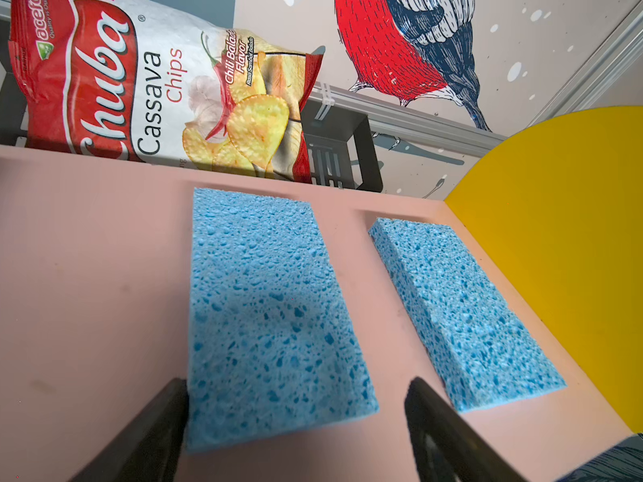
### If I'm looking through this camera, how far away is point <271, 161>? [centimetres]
28.6 centimetres

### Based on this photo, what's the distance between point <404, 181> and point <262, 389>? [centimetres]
54.7 centimetres

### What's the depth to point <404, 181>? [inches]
23.0 inches

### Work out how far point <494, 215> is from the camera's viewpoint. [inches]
10.2 inches

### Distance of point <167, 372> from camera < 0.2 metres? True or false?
True

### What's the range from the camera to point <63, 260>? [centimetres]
11.1 centimetres

